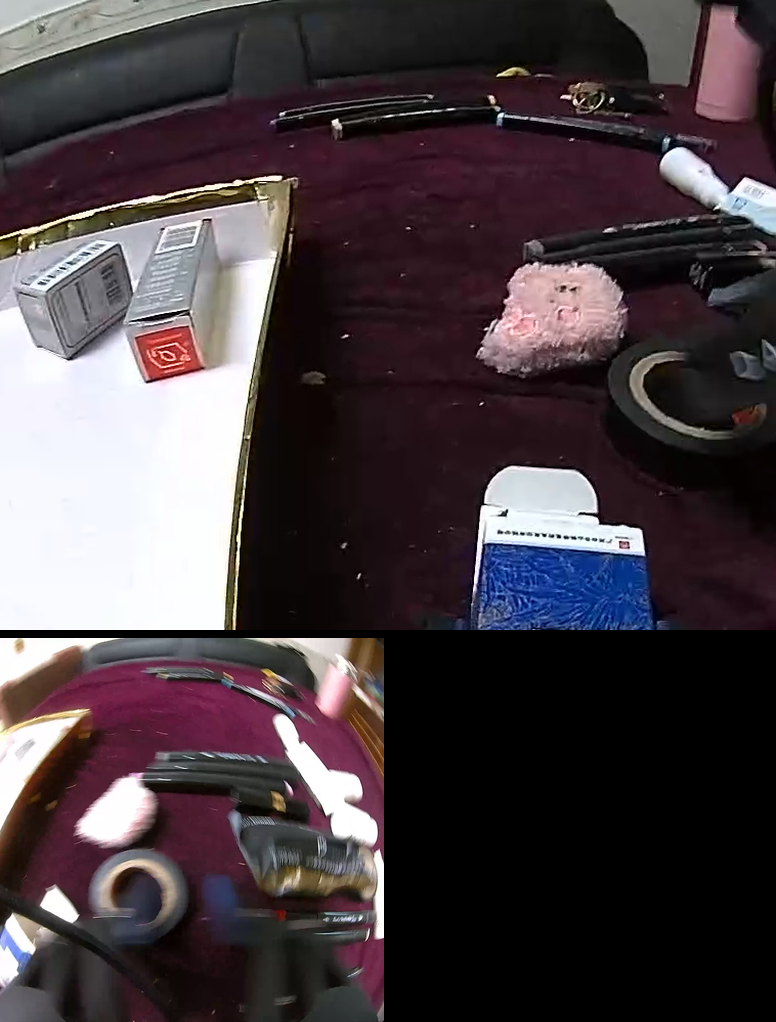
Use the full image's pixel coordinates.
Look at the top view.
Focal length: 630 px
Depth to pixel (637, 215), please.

35 cm.

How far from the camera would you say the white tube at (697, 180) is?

36 cm.

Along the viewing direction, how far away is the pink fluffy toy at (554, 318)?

20 cm.

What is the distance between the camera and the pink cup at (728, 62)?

55 cm.

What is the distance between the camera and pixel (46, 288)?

24 cm.

